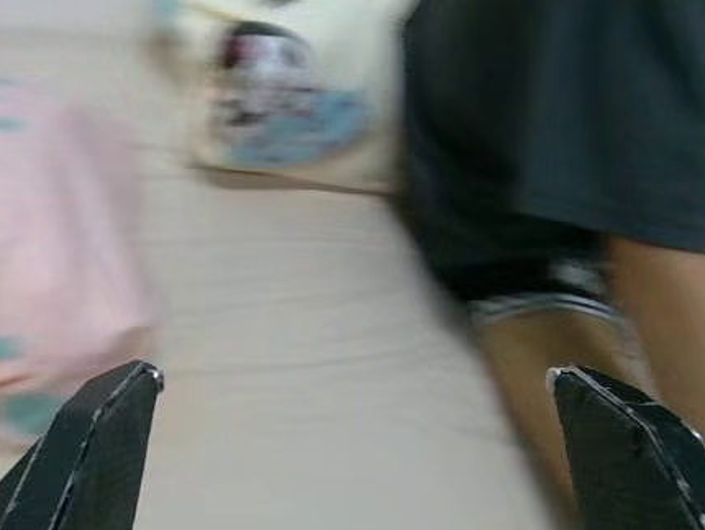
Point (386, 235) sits 0.807 m from the camera.
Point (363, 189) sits 0.845 m from the camera.
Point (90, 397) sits 0.088 m from the camera.
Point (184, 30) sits 0.804 m from the camera.
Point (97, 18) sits 0.884 m from the camera.
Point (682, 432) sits 0.087 m from the camera.
